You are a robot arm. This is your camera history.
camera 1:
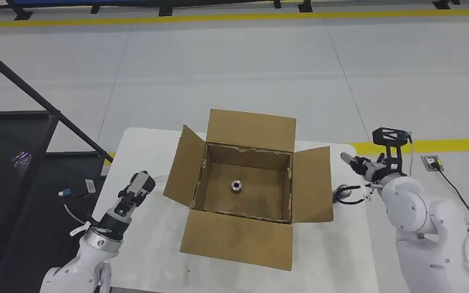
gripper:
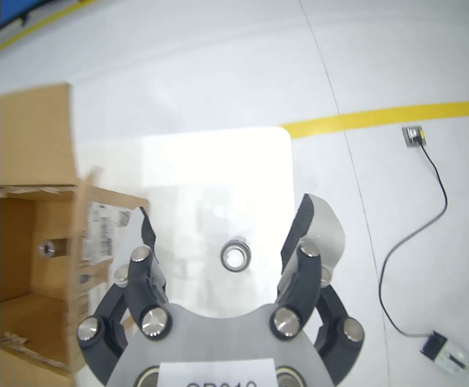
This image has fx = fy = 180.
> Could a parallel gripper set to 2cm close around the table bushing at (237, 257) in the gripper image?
No
